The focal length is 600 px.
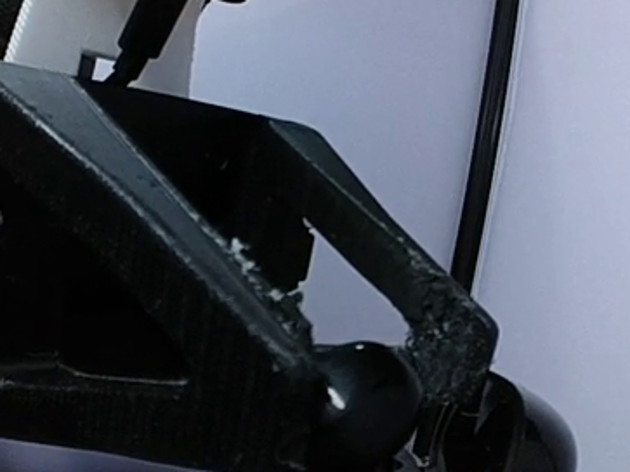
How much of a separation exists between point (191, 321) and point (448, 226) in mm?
920

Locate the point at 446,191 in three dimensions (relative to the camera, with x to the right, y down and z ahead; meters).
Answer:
(0.213, -0.072, 0.946)

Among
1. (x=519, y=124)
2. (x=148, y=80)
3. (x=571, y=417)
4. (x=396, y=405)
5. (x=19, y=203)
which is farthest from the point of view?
(x=519, y=124)

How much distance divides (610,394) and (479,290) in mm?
301

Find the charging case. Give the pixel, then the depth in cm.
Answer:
(516, 465), 6.7 cm

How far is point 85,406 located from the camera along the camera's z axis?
7.8 cm

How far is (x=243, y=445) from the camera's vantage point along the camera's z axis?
6.5 centimetres

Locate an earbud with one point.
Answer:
(370, 399)

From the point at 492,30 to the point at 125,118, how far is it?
945mm

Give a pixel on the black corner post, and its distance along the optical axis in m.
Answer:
(488, 87), 0.942 m

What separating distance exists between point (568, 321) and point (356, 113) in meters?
0.42

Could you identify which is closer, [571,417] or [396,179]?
[571,417]

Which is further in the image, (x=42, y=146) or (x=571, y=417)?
(x=571, y=417)

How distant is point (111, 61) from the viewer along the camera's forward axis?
0.13 meters

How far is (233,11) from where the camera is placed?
0.73 metres

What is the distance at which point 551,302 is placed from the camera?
80.5 cm

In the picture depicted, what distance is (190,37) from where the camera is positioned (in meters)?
0.14

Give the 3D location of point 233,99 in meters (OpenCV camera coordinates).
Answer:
(-0.106, -0.175, 0.751)

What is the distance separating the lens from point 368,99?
847 millimetres

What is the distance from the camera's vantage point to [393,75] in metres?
0.86
